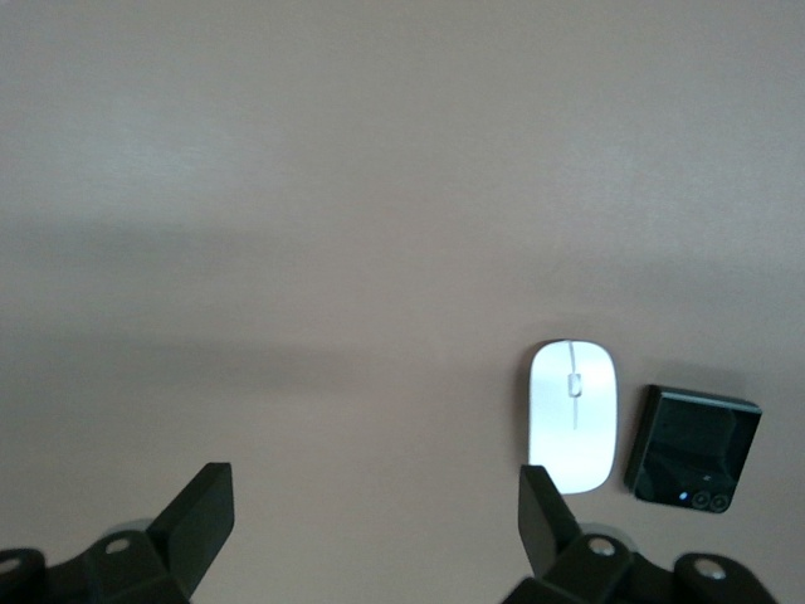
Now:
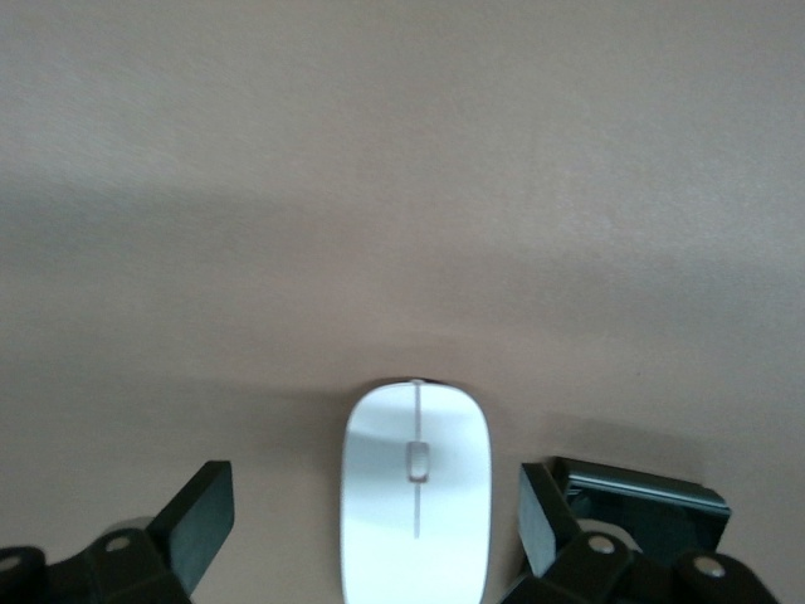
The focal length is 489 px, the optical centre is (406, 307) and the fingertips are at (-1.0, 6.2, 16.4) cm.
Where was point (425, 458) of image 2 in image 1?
[579, 383]
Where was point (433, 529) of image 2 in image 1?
[584, 424]
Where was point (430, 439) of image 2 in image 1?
[581, 372]
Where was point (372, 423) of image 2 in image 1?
[547, 365]
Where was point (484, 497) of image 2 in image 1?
[614, 405]
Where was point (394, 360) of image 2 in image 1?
[554, 329]
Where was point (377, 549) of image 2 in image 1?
[553, 434]
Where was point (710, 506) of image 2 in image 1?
[748, 409]
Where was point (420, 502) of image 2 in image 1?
[577, 408]
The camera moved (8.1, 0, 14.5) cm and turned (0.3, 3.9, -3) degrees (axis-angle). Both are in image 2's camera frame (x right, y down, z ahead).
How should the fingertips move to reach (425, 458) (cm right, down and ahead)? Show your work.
In image 1: (579, 383)
Lens distortion: small
Corrected for the turn = (579, 383) rotated by (-0.3, -3.9, 3) degrees = (538, 392)
Disparity in x = 538 - 425 = 113 px
Pixels from centre = 538 - 406 = 132 px
Depth = (focal length × move right - pixels from centre × move ahead) / disparity = (489 × 8.1 - 132 × 14.5) / 113 = (3960.9 - 1914) / 113 = 2046.9 / 113 = 18.1 cm
Right of the camera = (x - centre x) × depth / focal length = (425 - 406) × 18.1 / 489 = 0.7 cm
Down from the camera = (y - centre y) × depth / focal length = (458 - 307) × 18.1 / 489 = 5.6 cm
Offset = (right, down, depth) - fingertips = (0.7, 5.6, 18.1) - (-1.0, 6.2, 16.4) = (1.7, -0.6, 1.7) cm
Between the fingers? no
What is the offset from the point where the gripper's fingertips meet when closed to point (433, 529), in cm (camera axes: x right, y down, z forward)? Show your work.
In image 1: (584, 424)
Lens distortion: small
Corrected for the turn = (584, 424) rotated by (-0.3, -3.9, 3) degrees = (541, 432)
Disparity in x = 541 - 433 = 108 px
Pixels from centre = 541 - 406 = 135 px
Depth = (focal length × move right - pixels from centre × move ahead) / disparity = (489 × 8.1 - 135 × 14.5) / 108 = (3960.9 - 1957.5) / 108 = 2003.4 / 108 = 18.6 cm
Right of the camera = (x - centre x) × depth / focal length = (433 - 406) × 18.6 / 489 = 1.0 cm
Down from the camera = (y - centre y) × depth / focal length = (529 - 307) × 18.6 / 489 = 8.4 cm
Offset = (right, down, depth) - fingertips = (1.0, 8.4, 18.6) - (-1.0, 6.2, 16.4) = (2.0, 2.2, 2.2) cm
Between the fingers? no
